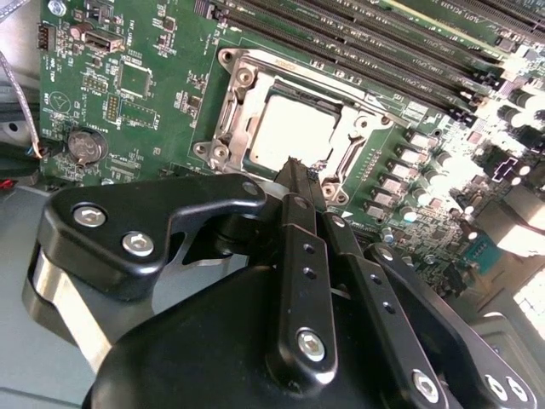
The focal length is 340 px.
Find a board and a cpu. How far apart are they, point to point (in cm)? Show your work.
Board: at (127, 77), depth ~ 18.5 cm
Cpu: at (298, 136), depth ~ 19.1 cm
Gap across the image ~ 10.0 cm
Depth gap = 19.1 - 18.5 = 0.6 cm
Total distance = sqrt(gap across the image**2 + depth gap**2) = sqrt(10.0**2 + 0.6**2) = 10.0 cm
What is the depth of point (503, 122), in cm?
19.0
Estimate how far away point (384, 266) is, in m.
0.110
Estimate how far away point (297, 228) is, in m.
0.101
